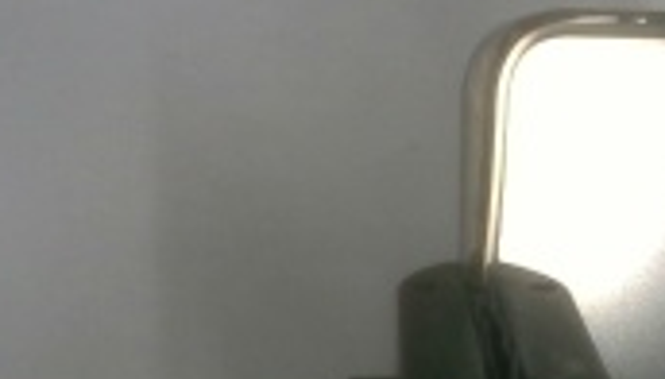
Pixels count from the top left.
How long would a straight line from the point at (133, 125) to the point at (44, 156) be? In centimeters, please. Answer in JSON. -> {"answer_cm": 1.9}
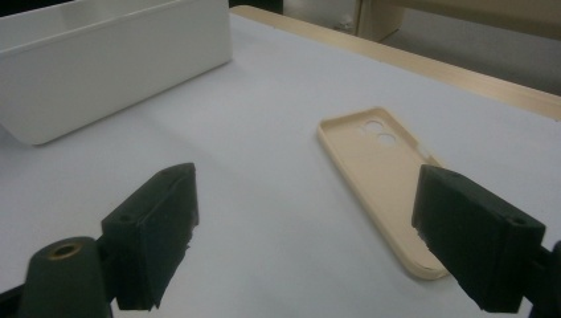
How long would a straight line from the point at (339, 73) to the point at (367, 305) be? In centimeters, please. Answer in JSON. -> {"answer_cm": 28.0}
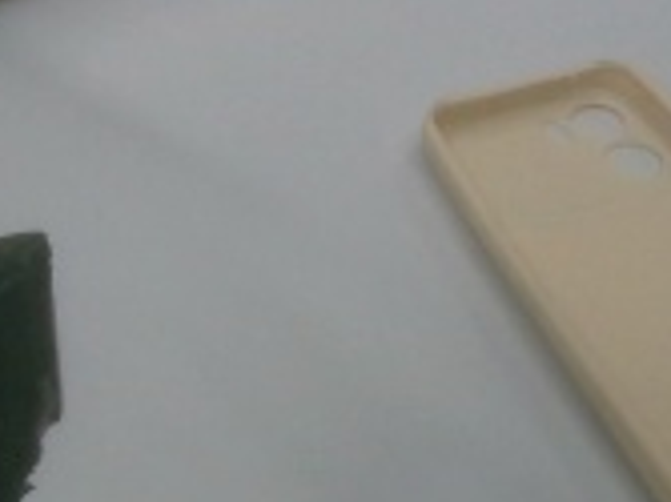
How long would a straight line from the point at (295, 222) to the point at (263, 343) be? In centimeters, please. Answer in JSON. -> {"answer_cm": 4.6}
